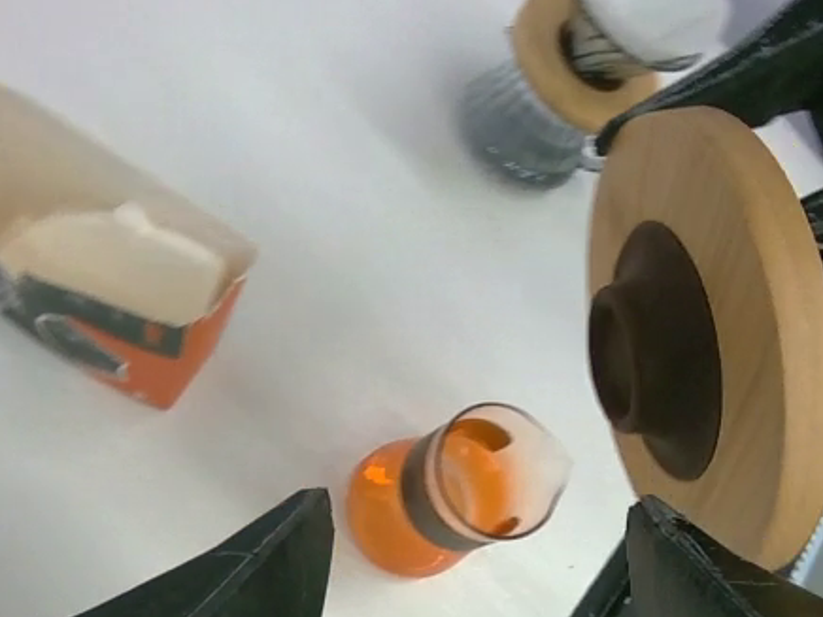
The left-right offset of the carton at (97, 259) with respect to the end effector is eighteen centimetres left.
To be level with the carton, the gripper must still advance twenty centimetres.
